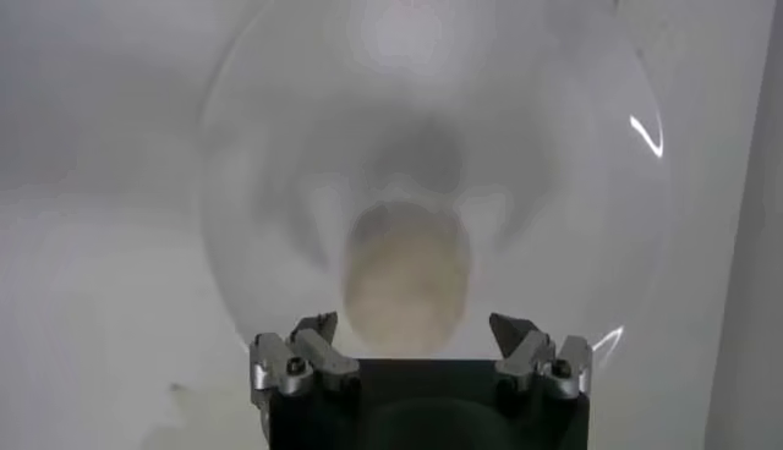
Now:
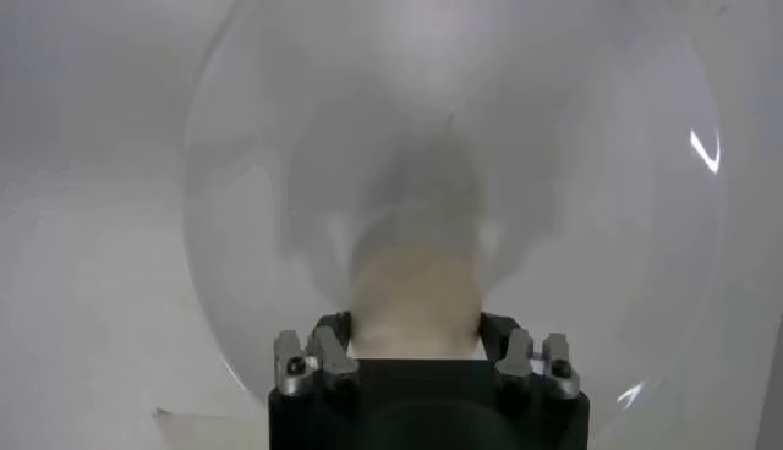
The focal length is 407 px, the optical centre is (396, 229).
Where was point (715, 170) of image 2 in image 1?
[660, 156]
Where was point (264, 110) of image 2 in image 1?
[273, 104]
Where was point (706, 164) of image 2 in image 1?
[652, 150]
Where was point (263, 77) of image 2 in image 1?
[272, 75]
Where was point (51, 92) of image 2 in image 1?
[87, 88]
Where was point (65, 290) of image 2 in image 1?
[97, 262]
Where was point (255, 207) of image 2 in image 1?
[265, 188]
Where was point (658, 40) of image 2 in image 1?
[608, 45]
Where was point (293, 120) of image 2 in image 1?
[297, 112]
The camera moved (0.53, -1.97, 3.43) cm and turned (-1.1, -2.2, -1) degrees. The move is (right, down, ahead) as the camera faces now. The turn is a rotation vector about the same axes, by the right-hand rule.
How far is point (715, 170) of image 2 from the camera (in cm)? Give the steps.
Match in image 1: (660, 156)
Lens distortion: small
With the camera's turn undone = (660, 156) rotated by (1.1, 2.2, 1) degrees = (685, 151)
Parallax in x = 685 - 715 = -30 px
Pixels from centre = 685 - 396 = 289 px
Depth = (focal length × move right - pixels from centre × move ahead) / parallax = (407 × 0.53 - 289 × 3.43) / (-30) = (215.71 - 991.27) / (-30) = -775.56 / (-30) = 25.9 cm
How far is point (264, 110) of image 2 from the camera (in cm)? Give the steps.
Match in image 1: (273, 104)
Lens distortion: small
With the camera's turn undone = (273, 104) rotated by (1.1, 2.2, 1) degrees = (291, 95)
Parallax in x = 291 - 264 = 27 px
Pixels from centre = 291 - 396 = -105 px
Depth = (focal length × move right - pixels from centre × move ahead) / parallax = (407 × 0.53 - (-105) × 3.43) / 27 = (215.71 - (-360.15)) / 27 = 575.86 / 27 = 21.3 cm
